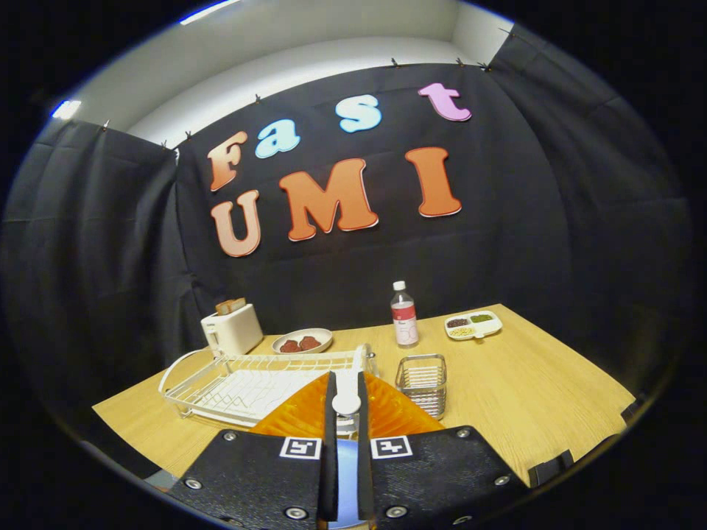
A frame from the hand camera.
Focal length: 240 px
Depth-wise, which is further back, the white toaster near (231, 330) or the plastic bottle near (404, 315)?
the white toaster
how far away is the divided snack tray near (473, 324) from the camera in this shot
569 mm
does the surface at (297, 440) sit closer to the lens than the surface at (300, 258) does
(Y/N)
Y
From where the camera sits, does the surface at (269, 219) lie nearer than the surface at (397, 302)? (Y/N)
N
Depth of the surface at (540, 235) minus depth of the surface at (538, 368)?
376 mm
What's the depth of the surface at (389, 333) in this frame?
685 mm
